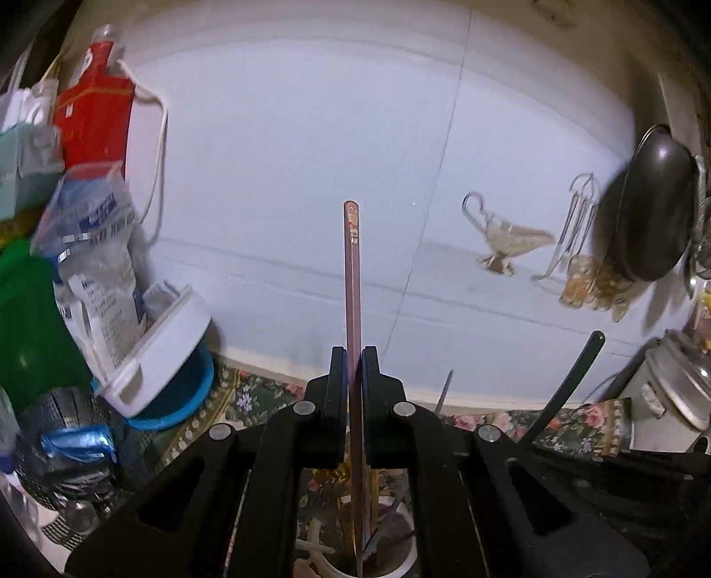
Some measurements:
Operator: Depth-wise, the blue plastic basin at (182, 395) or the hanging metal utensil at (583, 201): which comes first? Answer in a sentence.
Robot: That would be the hanging metal utensil.
